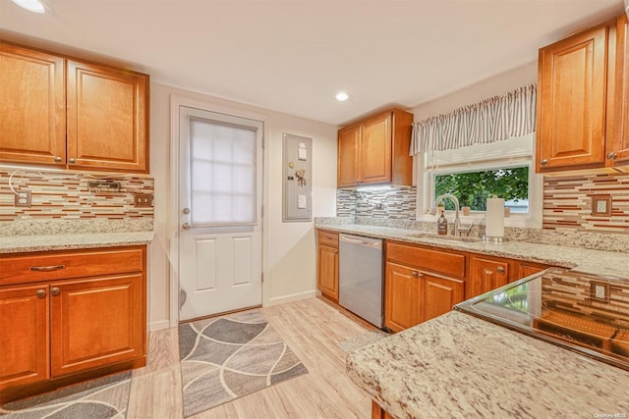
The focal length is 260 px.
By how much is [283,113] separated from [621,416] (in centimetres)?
306

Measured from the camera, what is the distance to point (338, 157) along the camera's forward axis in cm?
336

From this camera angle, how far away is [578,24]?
59.0 inches

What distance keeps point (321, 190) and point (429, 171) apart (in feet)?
4.10

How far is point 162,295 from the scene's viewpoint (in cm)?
239

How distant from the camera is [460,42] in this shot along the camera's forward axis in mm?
1685

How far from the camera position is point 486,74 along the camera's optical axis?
209 centimetres

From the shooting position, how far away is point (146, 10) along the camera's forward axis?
1.45m

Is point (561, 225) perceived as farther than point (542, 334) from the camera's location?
Yes

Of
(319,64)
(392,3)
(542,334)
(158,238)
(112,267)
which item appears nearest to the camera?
(542,334)

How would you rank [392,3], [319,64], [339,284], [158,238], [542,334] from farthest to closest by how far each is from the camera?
[339,284] → [158,238] → [319,64] → [392,3] → [542,334]

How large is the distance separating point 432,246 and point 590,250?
2.92 ft

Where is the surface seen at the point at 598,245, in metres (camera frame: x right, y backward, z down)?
(1.78, -1.64, 0.23)

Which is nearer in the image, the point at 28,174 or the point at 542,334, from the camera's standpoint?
the point at 542,334

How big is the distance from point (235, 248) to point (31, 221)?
1.50 m

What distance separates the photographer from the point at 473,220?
2.29 metres

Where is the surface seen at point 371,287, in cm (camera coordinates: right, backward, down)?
(52, -238, 70)

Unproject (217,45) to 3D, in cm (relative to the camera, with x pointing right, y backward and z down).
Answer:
(-65, -176, -110)

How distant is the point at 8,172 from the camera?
71.6 inches

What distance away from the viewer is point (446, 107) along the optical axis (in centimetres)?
248

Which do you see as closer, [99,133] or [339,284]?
[99,133]

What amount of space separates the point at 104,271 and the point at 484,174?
9.84 feet

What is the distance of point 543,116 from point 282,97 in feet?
6.72
